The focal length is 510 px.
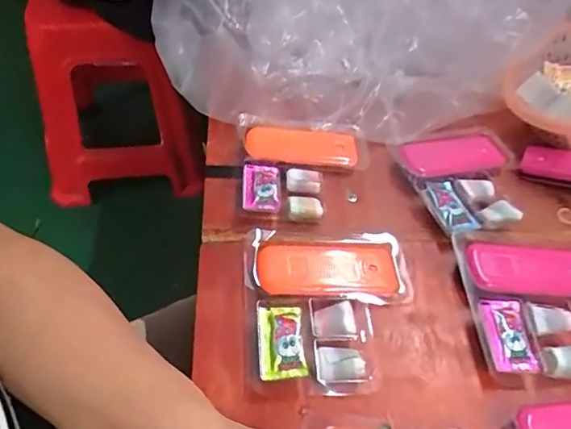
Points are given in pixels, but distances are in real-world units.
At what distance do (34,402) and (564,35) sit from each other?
21.94 inches

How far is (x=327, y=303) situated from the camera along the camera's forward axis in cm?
36.7

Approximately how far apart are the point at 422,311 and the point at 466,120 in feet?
0.741

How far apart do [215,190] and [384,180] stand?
15.5 centimetres

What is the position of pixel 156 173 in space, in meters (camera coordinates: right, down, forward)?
(-0.320, -0.101, 1.251)

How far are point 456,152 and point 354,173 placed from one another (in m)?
0.097

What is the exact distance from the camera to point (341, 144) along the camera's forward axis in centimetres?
48.0

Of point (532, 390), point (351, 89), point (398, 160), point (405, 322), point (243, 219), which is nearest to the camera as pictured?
point (532, 390)

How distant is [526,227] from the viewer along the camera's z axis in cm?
44.9

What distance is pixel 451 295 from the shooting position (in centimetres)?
39.8

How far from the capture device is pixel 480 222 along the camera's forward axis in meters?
0.429

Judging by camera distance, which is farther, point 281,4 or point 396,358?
point 281,4

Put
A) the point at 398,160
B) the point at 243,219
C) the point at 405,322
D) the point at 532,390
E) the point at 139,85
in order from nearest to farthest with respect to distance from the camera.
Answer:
the point at 532,390
the point at 405,322
the point at 243,219
the point at 398,160
the point at 139,85

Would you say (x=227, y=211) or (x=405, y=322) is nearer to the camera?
(x=405, y=322)

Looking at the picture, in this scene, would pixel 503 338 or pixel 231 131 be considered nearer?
pixel 503 338

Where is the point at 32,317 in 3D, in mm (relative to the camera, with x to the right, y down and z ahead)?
(-131, 53, 263)

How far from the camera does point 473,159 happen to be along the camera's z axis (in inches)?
18.70

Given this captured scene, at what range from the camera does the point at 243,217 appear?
42.8 centimetres

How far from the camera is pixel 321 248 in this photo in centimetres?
39.8

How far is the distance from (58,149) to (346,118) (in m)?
0.865

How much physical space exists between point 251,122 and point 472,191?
215 mm

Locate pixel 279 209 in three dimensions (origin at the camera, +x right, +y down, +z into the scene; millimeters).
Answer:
(-5, -4, 429)

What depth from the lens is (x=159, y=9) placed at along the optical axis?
1.981ft
